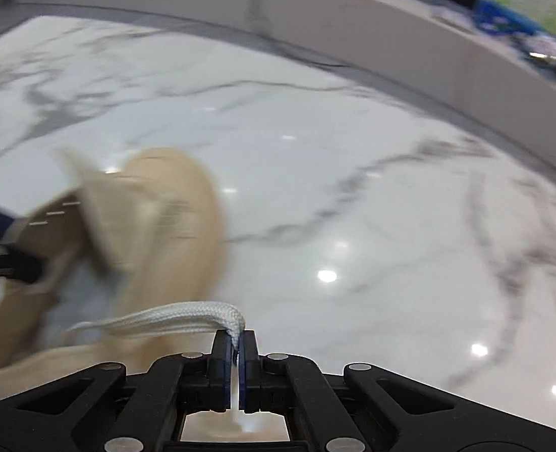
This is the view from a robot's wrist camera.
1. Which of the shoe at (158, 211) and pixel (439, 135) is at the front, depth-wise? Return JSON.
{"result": "shoe at (158, 211)"}
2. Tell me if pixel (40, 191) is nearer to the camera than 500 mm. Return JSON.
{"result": true}
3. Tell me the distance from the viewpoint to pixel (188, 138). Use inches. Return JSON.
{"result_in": 15.4}
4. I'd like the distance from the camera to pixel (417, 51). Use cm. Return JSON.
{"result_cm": 124.0}
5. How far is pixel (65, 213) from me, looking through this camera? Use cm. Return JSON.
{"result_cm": 21.3}
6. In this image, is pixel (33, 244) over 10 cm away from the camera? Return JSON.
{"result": true}
